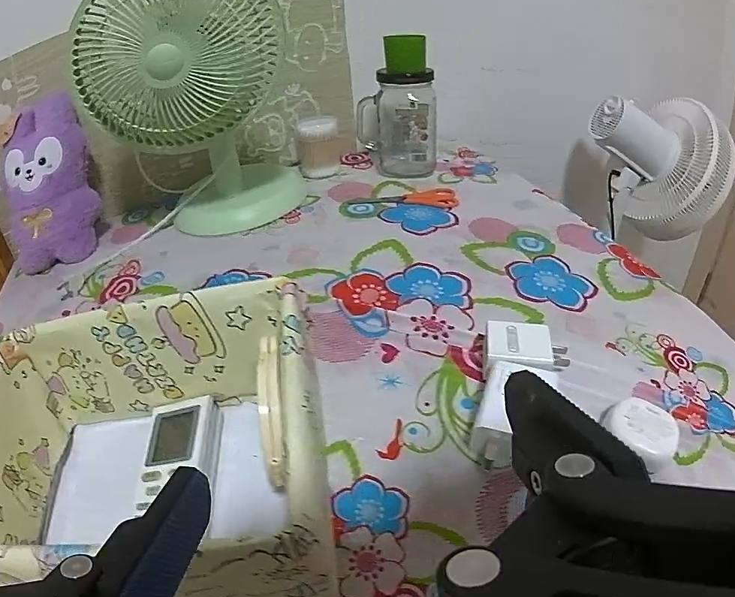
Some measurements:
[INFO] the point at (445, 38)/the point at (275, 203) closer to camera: The point at (275, 203)
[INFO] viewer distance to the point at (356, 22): 22.9 in
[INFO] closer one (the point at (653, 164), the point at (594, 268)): The point at (594, 268)
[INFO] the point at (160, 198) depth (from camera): 24.1 in
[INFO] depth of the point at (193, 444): 9.4 in
